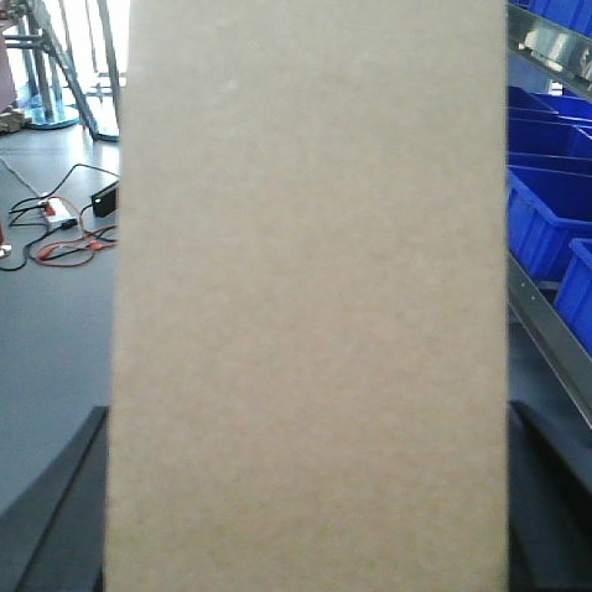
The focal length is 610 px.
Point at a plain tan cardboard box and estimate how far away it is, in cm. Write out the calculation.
Pixel: (307, 248)
Opposite edges: (115, 297), (505, 297)
Size in the image = 505 - 115 = 390 px
True size ≈ 5.0 cm
Depth = focal length * true size / size in the image = 610 * 5.0 / 390 = 7.8 cm
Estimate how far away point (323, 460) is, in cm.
7.7
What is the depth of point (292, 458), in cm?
7.7
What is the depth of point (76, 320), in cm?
189.8
